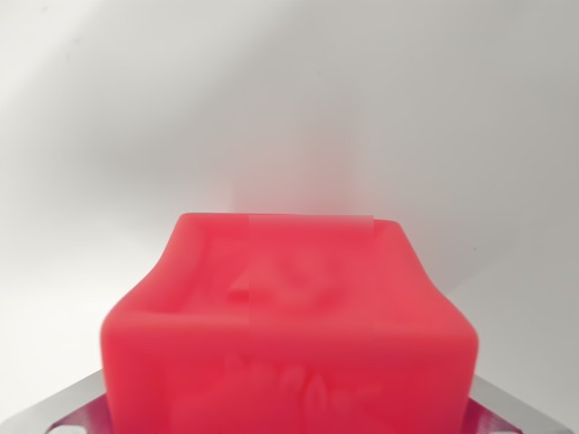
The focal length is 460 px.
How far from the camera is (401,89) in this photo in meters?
0.12

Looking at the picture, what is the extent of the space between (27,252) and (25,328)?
2.6cm

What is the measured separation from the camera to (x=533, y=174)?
131mm

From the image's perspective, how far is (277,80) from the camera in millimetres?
123

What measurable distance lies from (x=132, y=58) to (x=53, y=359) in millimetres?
97

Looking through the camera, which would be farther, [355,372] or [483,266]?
[483,266]

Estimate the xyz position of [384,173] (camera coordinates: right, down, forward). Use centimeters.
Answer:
(2.5, -1.3, 13.0)

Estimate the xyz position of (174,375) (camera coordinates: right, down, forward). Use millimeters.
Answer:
(-19, 24, 70)

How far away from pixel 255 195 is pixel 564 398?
12.2 centimetres

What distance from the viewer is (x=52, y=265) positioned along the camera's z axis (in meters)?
0.14

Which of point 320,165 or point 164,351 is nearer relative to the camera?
point 164,351

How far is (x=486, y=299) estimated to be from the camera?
142 mm

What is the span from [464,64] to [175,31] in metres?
0.08

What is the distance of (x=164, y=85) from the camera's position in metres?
0.12

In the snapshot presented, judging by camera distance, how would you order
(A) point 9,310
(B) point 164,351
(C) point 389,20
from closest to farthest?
(B) point 164,351 < (C) point 389,20 < (A) point 9,310

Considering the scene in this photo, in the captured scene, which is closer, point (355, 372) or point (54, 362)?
point (355, 372)

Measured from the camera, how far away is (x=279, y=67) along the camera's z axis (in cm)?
12.2

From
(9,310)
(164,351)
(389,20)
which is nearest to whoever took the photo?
(164,351)

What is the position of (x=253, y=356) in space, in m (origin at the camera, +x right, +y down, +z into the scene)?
(-0.006, 0.021, 0.069)

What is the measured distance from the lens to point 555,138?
0.419 feet

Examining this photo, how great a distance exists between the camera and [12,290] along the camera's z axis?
140 millimetres

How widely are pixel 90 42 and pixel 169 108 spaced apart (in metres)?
0.03

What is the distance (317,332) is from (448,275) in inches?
3.27
